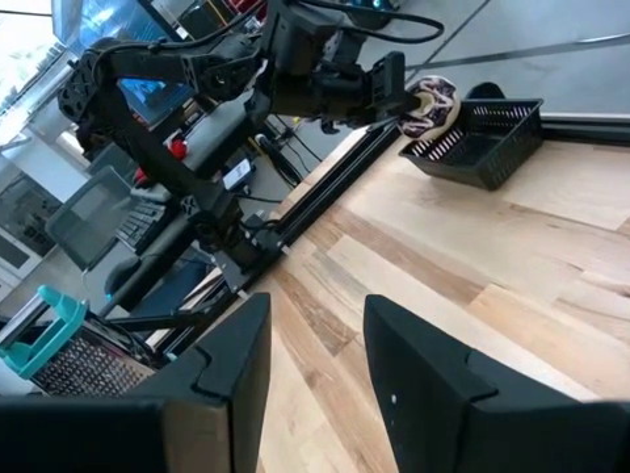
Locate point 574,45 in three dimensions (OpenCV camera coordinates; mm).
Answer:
(1341, -994, 2335)

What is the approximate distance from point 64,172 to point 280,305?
4877 mm

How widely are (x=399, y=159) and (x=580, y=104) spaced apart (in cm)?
167.6

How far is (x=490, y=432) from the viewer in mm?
56

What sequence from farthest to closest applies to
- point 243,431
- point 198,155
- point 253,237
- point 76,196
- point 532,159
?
point 76,196
point 198,155
point 253,237
point 532,159
point 243,431

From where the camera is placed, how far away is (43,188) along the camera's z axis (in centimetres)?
448.0

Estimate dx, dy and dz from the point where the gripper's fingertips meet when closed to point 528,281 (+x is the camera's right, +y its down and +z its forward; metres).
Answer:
(0.195, 0.023, 0.303)

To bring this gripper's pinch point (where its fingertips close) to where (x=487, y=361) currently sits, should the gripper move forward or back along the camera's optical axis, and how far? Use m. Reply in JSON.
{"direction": "back", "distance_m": 0.037}

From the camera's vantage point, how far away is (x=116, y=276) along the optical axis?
1.035m

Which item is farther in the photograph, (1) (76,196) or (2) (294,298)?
(1) (76,196)

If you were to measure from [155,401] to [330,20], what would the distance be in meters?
0.469

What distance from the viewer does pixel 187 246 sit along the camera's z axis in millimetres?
1096

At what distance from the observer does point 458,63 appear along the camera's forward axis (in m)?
3.074

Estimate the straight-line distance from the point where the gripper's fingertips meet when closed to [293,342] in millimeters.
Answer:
474

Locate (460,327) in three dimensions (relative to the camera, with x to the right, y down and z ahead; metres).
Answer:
(0.138, 0.088, 0.423)

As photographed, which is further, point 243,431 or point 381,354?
point 381,354

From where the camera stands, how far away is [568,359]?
342 millimetres

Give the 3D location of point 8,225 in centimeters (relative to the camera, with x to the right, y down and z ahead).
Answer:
(-334.1, -12.3, 437.1)

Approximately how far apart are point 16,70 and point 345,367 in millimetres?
4910

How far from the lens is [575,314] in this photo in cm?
36.3

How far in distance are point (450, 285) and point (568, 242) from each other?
0.377 feet

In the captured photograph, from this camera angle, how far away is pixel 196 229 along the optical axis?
2.270 ft

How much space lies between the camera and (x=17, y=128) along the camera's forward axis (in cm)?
414.0

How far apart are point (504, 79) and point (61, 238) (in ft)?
8.178

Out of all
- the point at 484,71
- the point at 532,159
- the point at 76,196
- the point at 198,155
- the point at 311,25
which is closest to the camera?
the point at 311,25

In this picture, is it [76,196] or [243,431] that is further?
[76,196]

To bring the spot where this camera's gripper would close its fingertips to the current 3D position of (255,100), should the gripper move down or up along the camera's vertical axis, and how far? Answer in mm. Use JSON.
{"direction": "up", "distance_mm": 180}
